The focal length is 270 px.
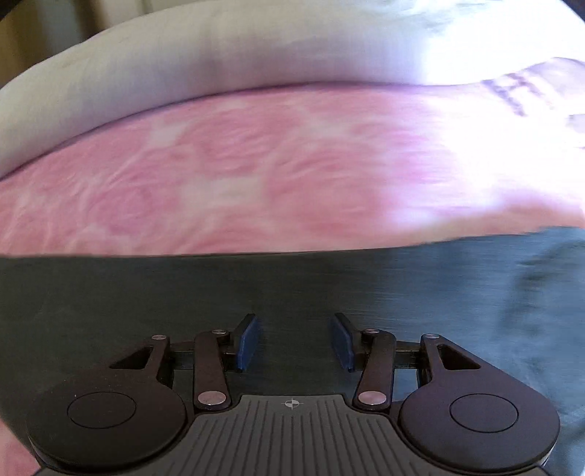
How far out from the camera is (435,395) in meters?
0.050

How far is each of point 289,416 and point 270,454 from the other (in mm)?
12

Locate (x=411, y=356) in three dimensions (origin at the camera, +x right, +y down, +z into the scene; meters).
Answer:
(0.041, 0.032, 0.081)

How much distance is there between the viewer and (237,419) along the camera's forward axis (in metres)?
0.048

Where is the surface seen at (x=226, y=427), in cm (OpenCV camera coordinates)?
(-1.2, 3.2, 4.5)

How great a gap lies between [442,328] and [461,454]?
8.6cm

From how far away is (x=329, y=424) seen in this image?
0.154ft

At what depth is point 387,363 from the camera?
2.72 inches

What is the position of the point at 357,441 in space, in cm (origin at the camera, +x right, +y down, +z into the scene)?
(1.3, 3.3, 4.1)

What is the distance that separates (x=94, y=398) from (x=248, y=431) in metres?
0.037

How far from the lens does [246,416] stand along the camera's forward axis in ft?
0.161

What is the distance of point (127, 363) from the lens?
0.222 ft

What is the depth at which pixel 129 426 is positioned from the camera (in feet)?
0.132

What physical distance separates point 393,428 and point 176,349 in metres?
0.070

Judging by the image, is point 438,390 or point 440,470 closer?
point 440,470

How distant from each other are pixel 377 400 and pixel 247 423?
0.028 metres

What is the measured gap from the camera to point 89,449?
0.031 m

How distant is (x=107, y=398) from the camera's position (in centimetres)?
4.6

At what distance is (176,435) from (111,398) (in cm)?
2.0
